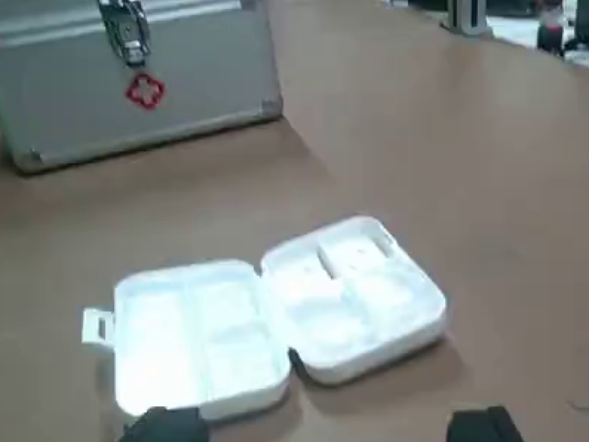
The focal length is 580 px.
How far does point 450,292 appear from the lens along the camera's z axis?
12.20 inches

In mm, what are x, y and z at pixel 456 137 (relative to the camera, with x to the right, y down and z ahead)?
(142, -73, 491)

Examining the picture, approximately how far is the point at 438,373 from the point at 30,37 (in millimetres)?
420

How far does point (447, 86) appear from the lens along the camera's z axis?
2.009 feet

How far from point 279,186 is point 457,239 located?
15.9 centimetres

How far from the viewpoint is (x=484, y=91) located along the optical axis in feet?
1.91

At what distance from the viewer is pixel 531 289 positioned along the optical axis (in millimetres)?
301

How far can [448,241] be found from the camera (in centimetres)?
35.4

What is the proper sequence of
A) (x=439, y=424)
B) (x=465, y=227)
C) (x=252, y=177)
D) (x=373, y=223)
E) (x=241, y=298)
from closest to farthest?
(x=439, y=424)
(x=241, y=298)
(x=373, y=223)
(x=465, y=227)
(x=252, y=177)

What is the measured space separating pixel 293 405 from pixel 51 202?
32.0cm

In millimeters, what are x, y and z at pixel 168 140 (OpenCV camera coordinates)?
(-117, -76, 562)

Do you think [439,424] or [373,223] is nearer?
[439,424]

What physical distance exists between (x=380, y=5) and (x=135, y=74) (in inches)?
25.45

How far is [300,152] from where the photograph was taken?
1.680ft

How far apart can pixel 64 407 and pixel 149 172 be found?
0.27 meters

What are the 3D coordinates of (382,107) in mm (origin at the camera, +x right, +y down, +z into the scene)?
(90, -116, 584)

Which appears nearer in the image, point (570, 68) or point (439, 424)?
point (439, 424)

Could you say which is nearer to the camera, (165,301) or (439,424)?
(439,424)

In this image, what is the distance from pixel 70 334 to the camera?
1.092 feet

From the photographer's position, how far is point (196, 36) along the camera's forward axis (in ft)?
1.72

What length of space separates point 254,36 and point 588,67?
36.6cm

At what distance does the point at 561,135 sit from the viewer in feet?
1.52

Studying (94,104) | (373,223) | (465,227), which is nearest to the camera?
(373,223)
